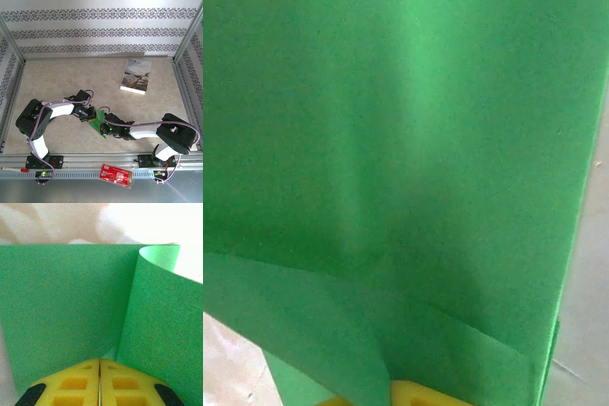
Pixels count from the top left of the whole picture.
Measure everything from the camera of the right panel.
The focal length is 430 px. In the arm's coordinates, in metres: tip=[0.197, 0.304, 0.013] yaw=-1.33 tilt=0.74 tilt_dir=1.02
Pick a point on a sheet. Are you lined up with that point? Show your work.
Sheet: at (353, 138)
Where the gripper would land, going straight down: (401, 397)
Offset right in the image: about -0.004 m
Offset up in the image: about 0.056 m
Image right, in the arm's axes = (cos(yaw), sin(yaw)) = (cos(-1.33), sin(-1.33)) = (0.238, -0.971)
Image up, in the arm's axes = (-sin(yaw), cos(yaw)) = (0.971, 0.238)
Move = offset right * image right + offset up * image up = -0.004 * (0.238, -0.971) + 0.056 * (0.971, 0.238) = (0.053, 0.017) m
Goal = tip + move = (0.197, 0.304) + (0.053, 0.017) = (0.250, 0.321) m
Length of the move = sqrt(0.053^2 + 0.017^2) = 0.056 m
Lined up (within 0.02 m)? 0.056 >= 0.02, so no
